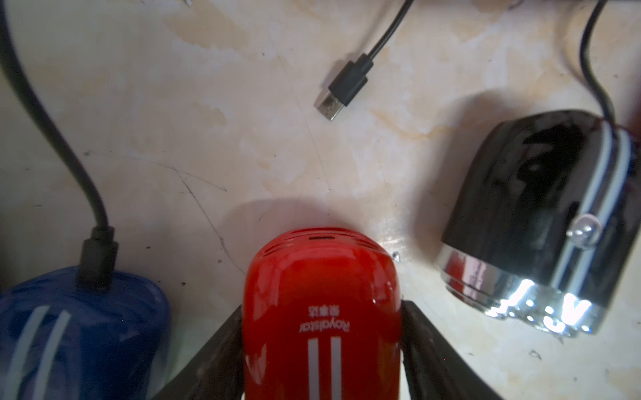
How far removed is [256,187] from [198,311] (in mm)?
57

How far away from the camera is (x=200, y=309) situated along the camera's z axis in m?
0.10

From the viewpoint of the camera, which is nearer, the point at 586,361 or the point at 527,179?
the point at 527,179

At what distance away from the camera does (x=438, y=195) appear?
0.10 m

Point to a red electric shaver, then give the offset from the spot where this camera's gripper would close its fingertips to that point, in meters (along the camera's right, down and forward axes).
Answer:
(323, 294), offset (0.000, -0.022, -0.028)

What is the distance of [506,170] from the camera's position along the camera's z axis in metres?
0.07

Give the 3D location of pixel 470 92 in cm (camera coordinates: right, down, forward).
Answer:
(6.2, -3.9, 9.3)

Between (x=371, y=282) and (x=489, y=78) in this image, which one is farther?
(x=489, y=78)

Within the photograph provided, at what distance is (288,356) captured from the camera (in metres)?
0.07

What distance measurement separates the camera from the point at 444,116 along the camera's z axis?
0.308 ft

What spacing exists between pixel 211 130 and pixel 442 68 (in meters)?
0.10

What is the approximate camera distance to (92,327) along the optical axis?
6.8 cm

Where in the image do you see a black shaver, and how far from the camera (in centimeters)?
(535, 222), 6.9 centimeters

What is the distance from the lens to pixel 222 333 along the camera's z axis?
2.97 inches

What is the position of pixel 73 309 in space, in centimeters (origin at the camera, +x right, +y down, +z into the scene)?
(-7.4, 3.3, 6.7)

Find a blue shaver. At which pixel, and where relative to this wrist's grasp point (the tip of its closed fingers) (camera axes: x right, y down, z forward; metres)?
(79,329), offset (-0.072, -0.013, -0.029)

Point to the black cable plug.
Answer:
(341, 89)

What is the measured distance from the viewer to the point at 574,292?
0.07 m

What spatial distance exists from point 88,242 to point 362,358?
0.311 feet

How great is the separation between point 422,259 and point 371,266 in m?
0.04

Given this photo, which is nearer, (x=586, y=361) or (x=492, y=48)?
(x=492, y=48)
